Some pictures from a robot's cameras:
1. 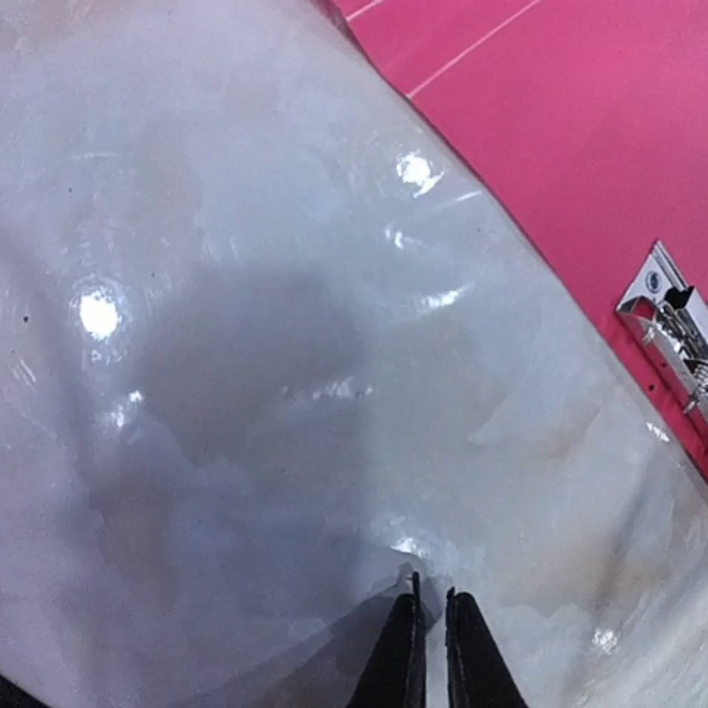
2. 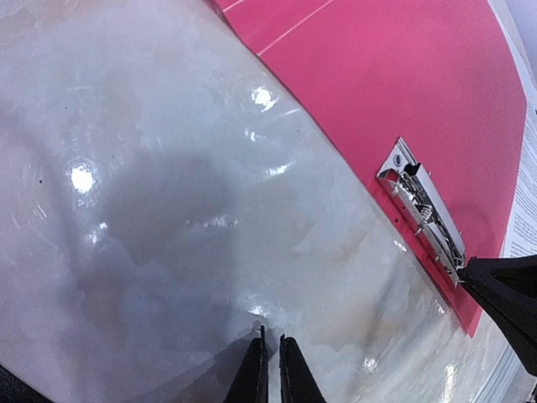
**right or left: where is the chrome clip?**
Right.

